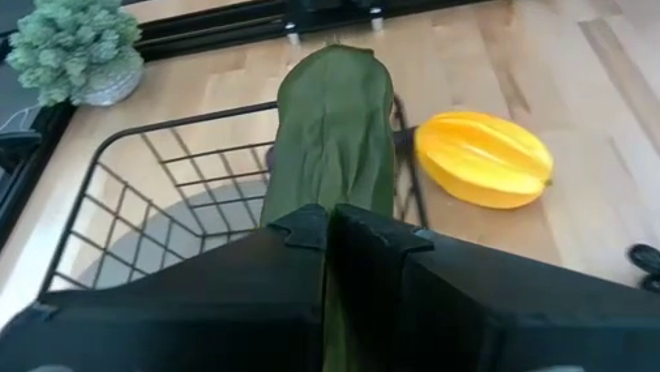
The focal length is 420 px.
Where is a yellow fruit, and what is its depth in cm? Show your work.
Location: (481, 155)
Endpoints: (467, 201), (495, 118)
Apparent size = √((495 − 467)² + (201 − 118)²) = 88 px
Actual size ≈ 6.8 cm
Depth = focal length × actual size ÷ apparent size = 420 × 6.8 ÷ 88 = 32.5 cm
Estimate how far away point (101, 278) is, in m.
0.400
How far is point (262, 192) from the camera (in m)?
0.422
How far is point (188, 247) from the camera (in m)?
0.400
